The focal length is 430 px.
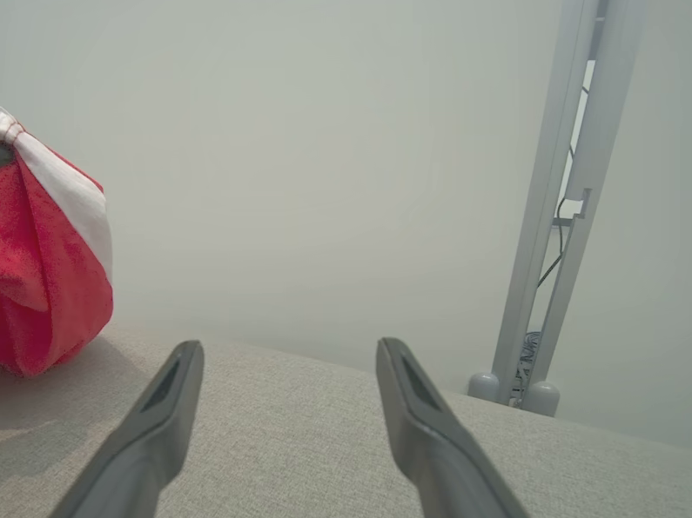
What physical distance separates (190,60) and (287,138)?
19.6 centimetres

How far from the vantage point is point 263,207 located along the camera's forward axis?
67.3 cm

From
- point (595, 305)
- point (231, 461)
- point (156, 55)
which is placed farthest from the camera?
point (156, 55)

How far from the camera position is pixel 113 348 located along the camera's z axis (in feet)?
1.311

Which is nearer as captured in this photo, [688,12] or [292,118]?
[688,12]

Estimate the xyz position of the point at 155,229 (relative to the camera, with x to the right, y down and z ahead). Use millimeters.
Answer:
(-347, -54, 747)

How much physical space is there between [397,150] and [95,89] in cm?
52.9

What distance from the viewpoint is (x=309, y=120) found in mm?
612

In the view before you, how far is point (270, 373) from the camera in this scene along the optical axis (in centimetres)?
38.0

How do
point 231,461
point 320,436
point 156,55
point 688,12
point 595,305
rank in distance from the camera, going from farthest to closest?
1. point 156,55
2. point 595,305
3. point 688,12
4. point 320,436
5. point 231,461

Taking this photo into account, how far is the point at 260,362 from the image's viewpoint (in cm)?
40.1

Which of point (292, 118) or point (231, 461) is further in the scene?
point (292, 118)

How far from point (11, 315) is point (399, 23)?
0.521 metres

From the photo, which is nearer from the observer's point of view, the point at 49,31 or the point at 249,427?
the point at 249,427

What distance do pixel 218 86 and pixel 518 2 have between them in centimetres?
39.8

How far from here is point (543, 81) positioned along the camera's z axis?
524 mm

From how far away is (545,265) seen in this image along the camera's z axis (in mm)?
586

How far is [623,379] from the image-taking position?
0.591 metres

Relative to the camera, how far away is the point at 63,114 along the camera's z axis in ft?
2.395

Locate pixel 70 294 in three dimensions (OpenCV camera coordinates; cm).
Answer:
(-19.9, 2.5, 28.6)

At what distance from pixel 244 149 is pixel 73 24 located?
0.373 meters

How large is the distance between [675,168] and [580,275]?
0.492 feet

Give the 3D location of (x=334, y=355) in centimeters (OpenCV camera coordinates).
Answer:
(-2.0, 15.9, 71.0)
